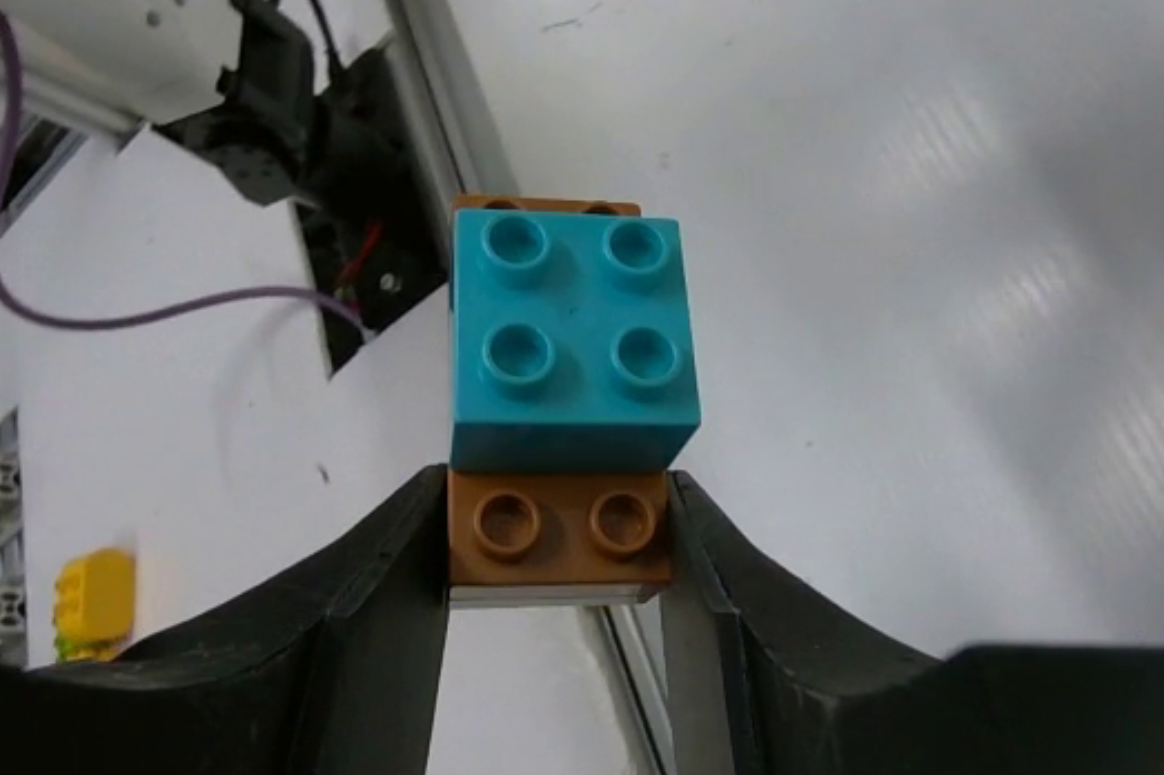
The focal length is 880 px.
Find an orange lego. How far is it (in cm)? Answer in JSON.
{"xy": [559, 537], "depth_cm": 12.1}
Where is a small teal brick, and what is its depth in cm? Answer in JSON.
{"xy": [575, 357], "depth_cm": 11.1}
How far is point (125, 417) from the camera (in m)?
0.681
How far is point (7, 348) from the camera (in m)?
0.828
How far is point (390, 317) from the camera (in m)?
0.523
